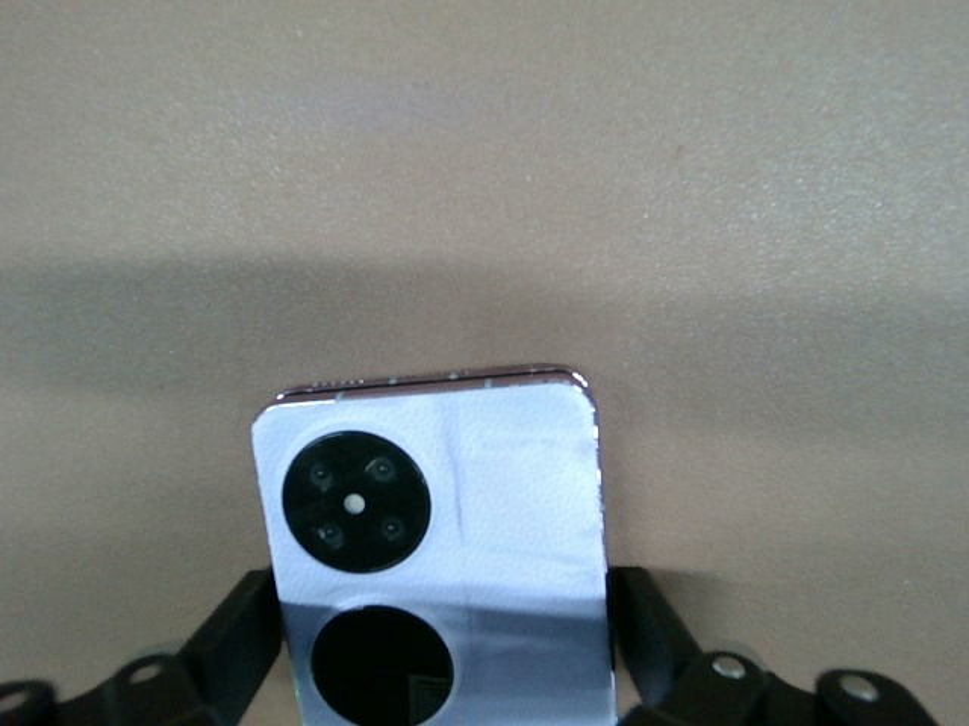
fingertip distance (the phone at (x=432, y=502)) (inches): 2.2
